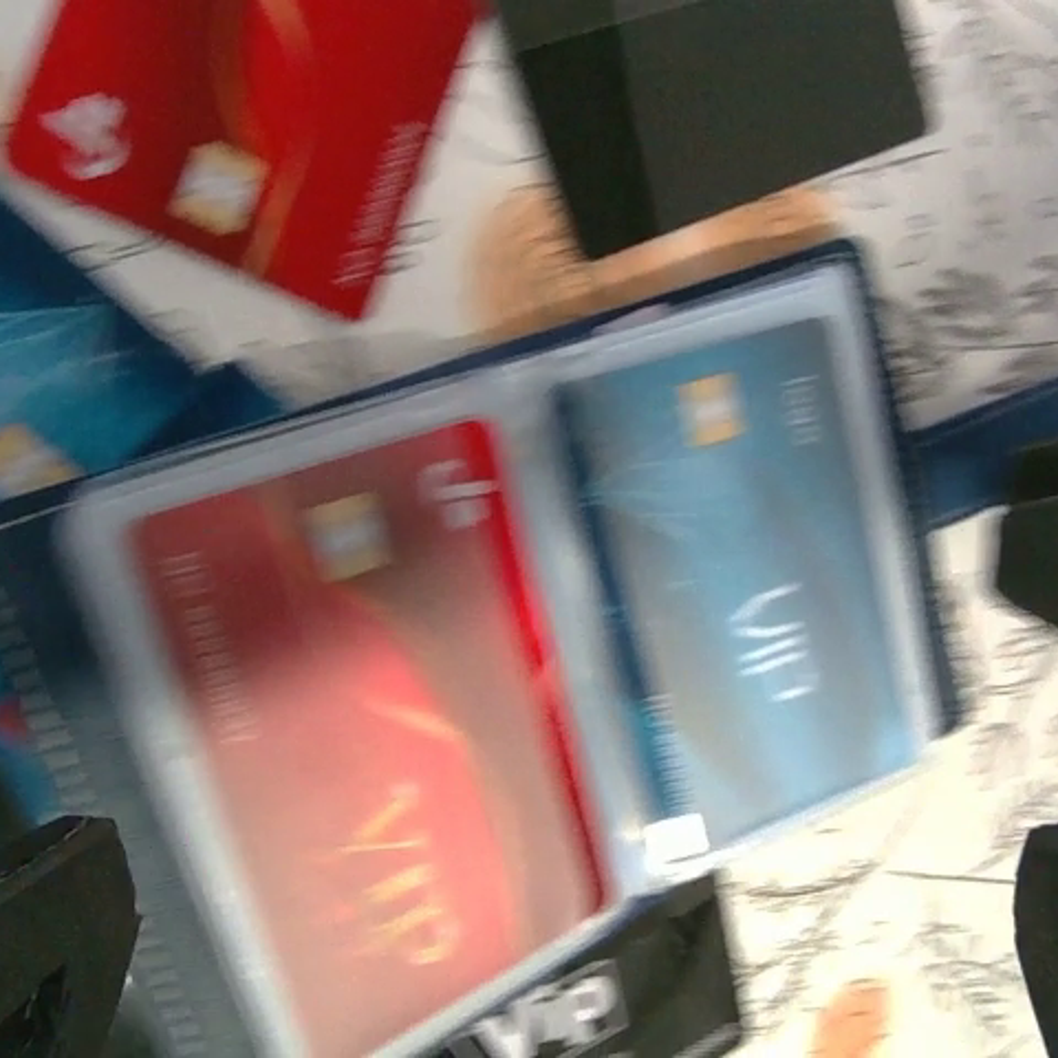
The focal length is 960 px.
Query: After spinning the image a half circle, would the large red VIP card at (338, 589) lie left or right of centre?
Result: Right
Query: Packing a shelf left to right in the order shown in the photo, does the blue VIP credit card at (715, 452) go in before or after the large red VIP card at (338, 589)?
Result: After
